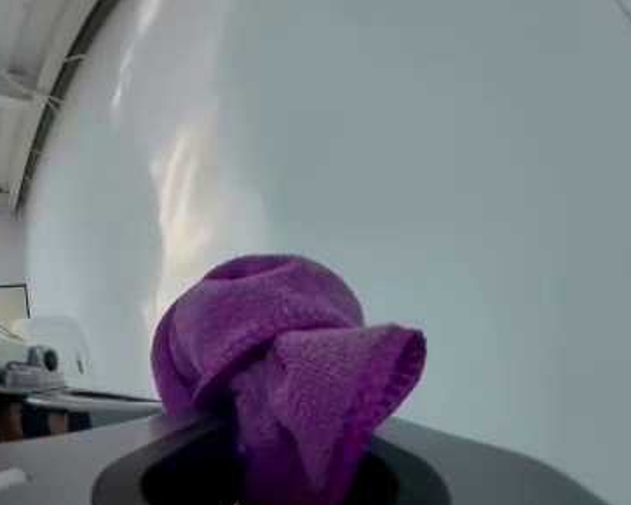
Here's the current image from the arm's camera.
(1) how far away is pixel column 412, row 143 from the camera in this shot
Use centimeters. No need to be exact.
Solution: 26cm.
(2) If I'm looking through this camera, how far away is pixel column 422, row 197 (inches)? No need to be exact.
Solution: Maybe 10in.
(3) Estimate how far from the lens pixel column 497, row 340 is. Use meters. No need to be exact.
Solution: That's 0.22m.
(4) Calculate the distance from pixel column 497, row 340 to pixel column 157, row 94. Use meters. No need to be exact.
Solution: Roughly 0.75m.
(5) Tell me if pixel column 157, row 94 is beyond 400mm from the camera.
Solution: Yes.
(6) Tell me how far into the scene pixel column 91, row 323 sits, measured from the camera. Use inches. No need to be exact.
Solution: About 27in.
